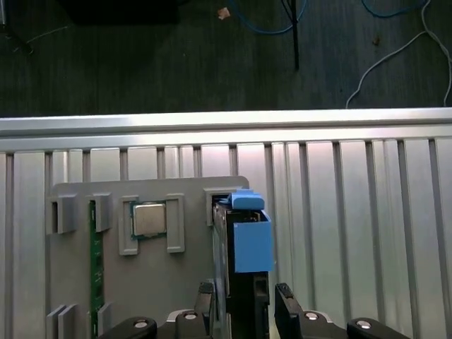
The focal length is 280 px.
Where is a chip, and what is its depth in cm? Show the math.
Pixel: (148, 219)
Edges: (149, 203), (149, 236)
Span in the image = 236 - 203 = 33 px
True span ≈ 3.4 cm
Distance = focal length · true span / span in the image = 280 · 3.4 / 33 = 28.8 cm
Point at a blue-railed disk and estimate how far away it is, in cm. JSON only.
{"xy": [244, 236], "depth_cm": 14.6}
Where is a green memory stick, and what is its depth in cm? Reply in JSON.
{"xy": [96, 269], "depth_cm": 26.6}
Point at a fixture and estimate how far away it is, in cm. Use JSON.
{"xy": [162, 282], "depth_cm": 28.6}
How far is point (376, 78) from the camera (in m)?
1.20
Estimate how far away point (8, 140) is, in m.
0.29
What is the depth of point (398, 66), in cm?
121.1
